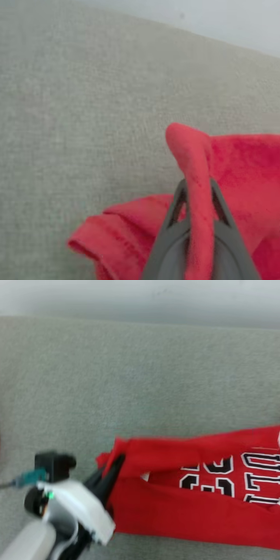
### What is the depth value of the point at <40, 157>?
(A) 8.4 cm
(B) 15.5 cm
(B)

### I want to know how far the point at <144, 78> is from the camera.
(A) 46.2 cm
(B) 22.4 cm
(C) 196.7 cm
(D) 95.3 cm
(B)

### Please report the distance between the lens and the point at <10, 67>.
(A) 40.3 cm
(B) 19.0 cm
(C) 85.7 cm
(B)

### the point at <115, 111> vs the point at <137, 59>, which is further away
(A) the point at <115, 111>
(B) the point at <137, 59>
(B)

